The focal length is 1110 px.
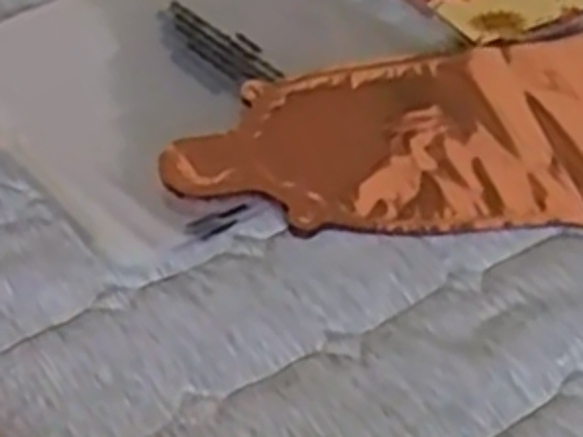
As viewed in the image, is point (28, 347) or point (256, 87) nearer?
point (28, 347)

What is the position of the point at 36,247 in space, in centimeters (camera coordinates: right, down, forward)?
(-10.7, 1.2, 45.9)

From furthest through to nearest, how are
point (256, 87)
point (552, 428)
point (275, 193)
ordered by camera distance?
point (256, 87) → point (275, 193) → point (552, 428)

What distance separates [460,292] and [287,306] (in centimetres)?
7.2

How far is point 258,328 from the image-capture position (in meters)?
0.43

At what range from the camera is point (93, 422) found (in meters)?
0.40

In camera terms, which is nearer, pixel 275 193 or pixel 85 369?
pixel 85 369

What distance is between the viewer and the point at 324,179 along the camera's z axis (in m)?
0.49

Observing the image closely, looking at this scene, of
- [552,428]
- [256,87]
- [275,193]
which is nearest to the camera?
[552,428]

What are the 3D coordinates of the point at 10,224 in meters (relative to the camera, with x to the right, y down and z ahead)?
(-0.121, 0.002, 0.472)

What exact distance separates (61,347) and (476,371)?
15.7cm

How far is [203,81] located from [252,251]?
121 mm

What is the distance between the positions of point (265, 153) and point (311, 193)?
33mm

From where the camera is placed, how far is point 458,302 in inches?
17.81

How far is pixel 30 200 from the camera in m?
0.48

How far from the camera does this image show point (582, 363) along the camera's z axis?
43.1 centimetres

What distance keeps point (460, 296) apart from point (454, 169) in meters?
0.08

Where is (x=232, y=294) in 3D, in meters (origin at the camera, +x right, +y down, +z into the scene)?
(-0.024, 0.031, 0.446)

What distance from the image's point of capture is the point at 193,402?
0.41 metres

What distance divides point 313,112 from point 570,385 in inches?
6.91

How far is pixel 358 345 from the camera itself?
43.6 cm

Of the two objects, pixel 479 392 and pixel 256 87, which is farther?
pixel 256 87

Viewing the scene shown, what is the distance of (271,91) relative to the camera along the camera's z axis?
0.54 meters
